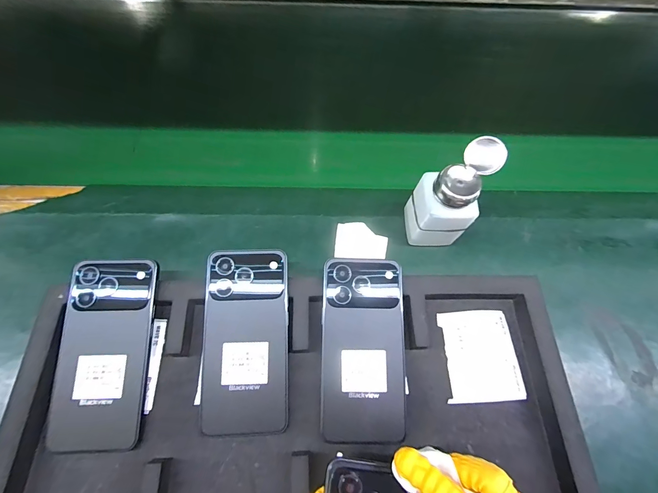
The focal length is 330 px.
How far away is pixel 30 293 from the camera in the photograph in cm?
33.5

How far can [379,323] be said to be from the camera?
1.000 ft

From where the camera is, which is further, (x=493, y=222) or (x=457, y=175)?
(x=493, y=222)

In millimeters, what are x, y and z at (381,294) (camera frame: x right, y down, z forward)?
(50, 46, 310)

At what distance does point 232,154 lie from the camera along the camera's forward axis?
484mm

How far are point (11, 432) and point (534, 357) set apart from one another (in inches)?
18.07

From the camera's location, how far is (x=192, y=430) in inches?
11.17

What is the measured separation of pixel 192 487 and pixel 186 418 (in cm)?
5.3

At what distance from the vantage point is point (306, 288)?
1.066 ft

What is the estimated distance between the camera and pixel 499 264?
0.373 m

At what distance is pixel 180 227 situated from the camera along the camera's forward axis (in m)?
0.379

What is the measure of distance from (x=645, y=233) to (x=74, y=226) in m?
0.678

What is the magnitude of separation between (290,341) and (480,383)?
18.5 centimetres

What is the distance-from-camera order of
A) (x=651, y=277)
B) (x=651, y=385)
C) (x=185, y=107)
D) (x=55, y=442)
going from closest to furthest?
(x=55, y=442) → (x=651, y=385) → (x=651, y=277) → (x=185, y=107)

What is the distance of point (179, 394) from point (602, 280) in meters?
0.464

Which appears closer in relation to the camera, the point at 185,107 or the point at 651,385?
the point at 651,385

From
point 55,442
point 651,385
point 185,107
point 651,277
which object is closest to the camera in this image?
point 55,442

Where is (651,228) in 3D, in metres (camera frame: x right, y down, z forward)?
(0.400, -0.022, 0.405)

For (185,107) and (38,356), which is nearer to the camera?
(38,356)

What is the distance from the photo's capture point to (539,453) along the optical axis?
29.5 cm

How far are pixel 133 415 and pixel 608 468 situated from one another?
1.398 feet

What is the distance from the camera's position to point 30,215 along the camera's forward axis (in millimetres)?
377

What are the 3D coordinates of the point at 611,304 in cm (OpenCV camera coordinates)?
(31.4, 6.4, 36.3)
